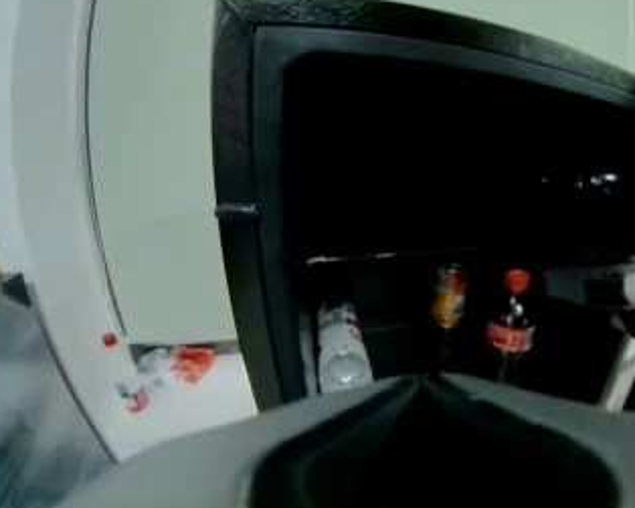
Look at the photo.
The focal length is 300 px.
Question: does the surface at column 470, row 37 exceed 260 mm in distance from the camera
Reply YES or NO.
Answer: NO

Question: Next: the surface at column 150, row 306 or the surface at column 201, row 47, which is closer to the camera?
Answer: The surface at column 201, row 47

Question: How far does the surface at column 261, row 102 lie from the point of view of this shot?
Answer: 145 mm

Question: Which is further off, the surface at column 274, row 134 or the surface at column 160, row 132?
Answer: The surface at column 160, row 132

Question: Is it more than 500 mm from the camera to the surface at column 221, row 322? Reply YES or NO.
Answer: YES

